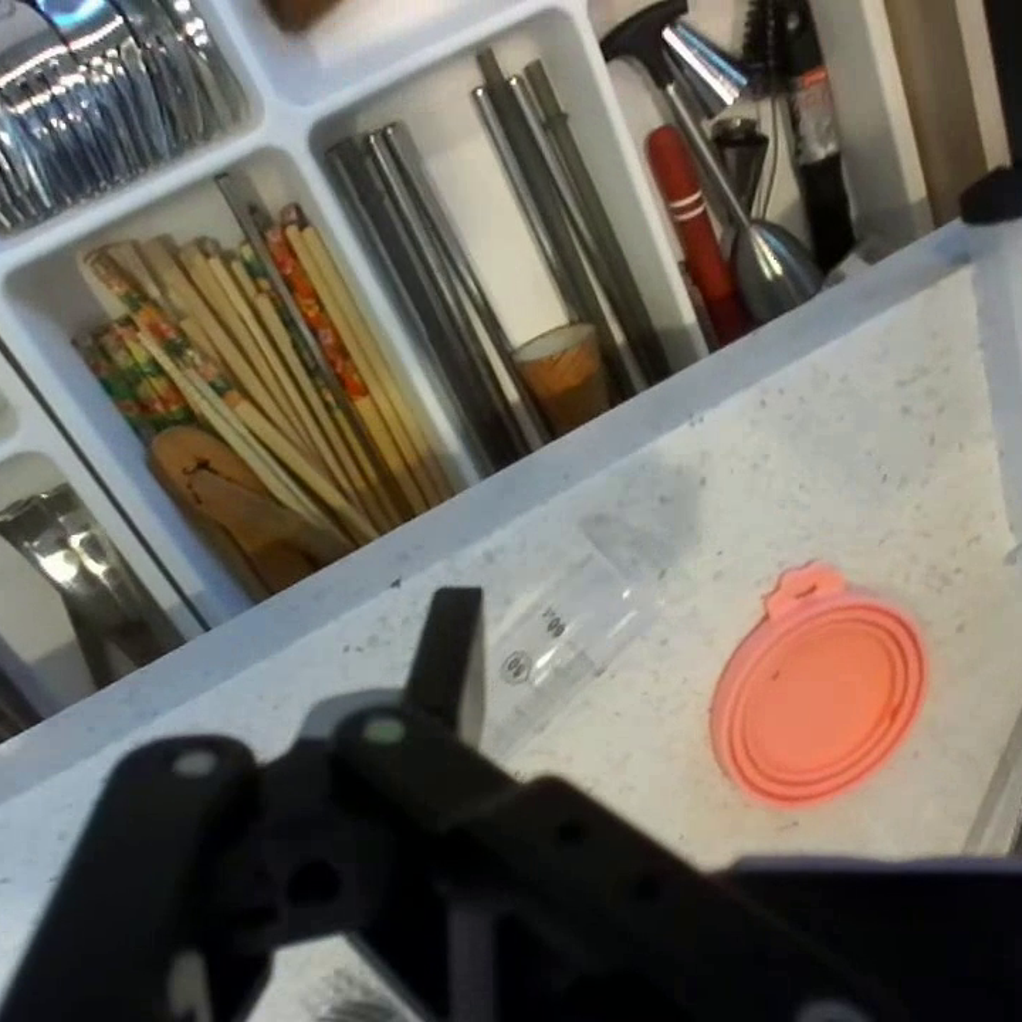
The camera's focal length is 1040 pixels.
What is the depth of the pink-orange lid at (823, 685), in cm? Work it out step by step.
True size: about 9.1 cm
Endpoints: (754, 796), (878, 599)
Apparent size = sqrt((878 - 754)^2 + (796 - 599)^2) = 233 px
Distance = focal length * true size / apparent size = 1040 * 9.1 / 233 = 40.6 cm
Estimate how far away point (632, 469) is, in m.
0.343
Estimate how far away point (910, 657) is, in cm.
41.2
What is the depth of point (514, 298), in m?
0.470
